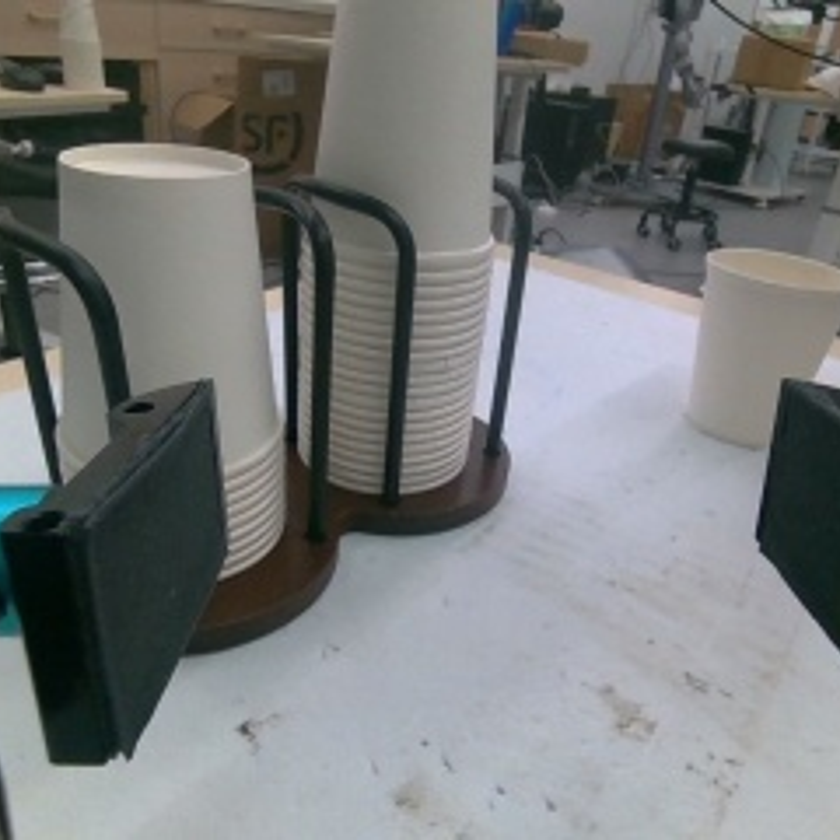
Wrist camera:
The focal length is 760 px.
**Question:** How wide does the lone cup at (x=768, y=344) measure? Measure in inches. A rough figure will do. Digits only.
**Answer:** 2

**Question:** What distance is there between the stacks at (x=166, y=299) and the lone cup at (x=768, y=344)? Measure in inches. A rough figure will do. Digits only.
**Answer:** 11

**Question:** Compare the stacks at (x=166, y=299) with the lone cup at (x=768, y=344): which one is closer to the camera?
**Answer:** stacks

